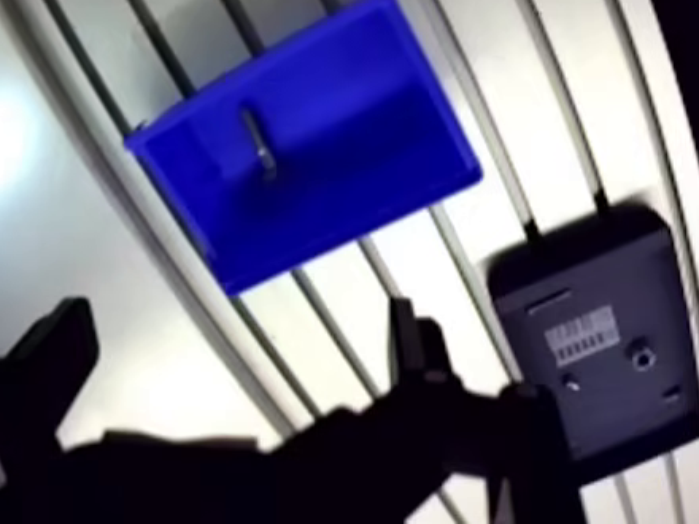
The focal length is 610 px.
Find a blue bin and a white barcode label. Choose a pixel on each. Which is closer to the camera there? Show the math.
Blue bin: pixel (332, 108), depth: about 34.6 cm
White barcode label: pixel (588, 334), depth: about 40.5 cm
Compare the depths: 34.6 < 40.5
Closer to the camera: blue bin
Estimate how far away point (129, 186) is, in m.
0.38
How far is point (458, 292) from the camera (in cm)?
40.2
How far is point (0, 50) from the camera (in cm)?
32.8
